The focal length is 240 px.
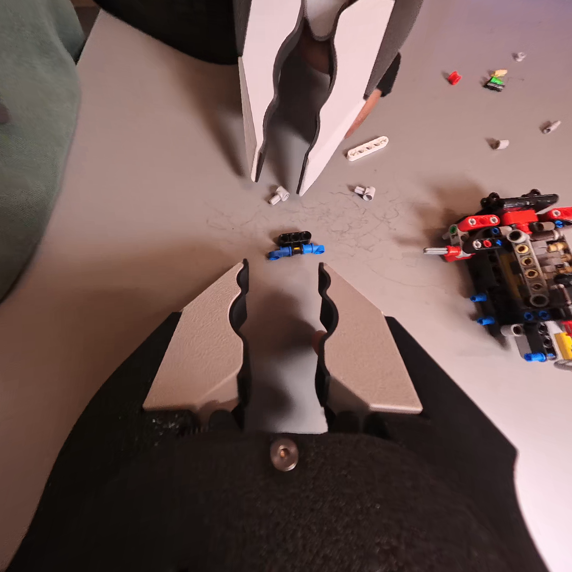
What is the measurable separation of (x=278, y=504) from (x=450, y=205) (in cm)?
22.5

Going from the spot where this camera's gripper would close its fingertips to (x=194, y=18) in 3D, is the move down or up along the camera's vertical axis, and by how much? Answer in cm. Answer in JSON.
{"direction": "up", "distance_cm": 21.0}

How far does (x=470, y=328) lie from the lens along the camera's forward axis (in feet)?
0.546

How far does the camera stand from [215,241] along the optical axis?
0.170m

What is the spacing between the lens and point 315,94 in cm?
21.2

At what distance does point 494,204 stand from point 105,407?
22.7 cm

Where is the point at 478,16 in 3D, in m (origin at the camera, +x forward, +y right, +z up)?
(0.257, 0.206, 0.288)

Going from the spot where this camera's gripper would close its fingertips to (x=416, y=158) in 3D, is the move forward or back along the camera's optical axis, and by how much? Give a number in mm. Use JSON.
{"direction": "forward", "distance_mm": 49}

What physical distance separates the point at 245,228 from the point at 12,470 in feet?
0.615

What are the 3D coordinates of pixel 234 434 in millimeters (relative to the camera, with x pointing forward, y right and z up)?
(53, -11, -33)

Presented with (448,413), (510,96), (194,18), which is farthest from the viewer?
(510,96)

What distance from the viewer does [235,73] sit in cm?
21.2

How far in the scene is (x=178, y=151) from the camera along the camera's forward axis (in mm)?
187

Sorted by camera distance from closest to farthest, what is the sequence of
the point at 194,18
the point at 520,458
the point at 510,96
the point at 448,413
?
the point at 448,413
the point at 520,458
the point at 194,18
the point at 510,96

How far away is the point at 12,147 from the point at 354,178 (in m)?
0.221

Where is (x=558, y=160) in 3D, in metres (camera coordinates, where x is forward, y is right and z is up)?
(0.212, 0.240, 0.111)

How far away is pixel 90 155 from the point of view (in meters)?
0.180

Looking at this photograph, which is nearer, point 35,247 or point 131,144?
point 35,247

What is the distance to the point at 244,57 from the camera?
13.2cm

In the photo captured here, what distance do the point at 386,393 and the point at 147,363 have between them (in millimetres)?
70

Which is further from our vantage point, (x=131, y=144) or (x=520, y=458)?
(x=131, y=144)

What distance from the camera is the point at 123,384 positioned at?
0.067 m

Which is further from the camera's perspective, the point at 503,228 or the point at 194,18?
the point at 194,18

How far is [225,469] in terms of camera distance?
1.86 inches

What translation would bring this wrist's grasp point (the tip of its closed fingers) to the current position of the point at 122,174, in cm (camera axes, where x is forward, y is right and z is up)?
(2.6, -12.1, 6.9)

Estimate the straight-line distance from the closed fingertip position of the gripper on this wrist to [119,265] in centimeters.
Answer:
11.2

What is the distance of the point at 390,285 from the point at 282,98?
18.3 centimetres
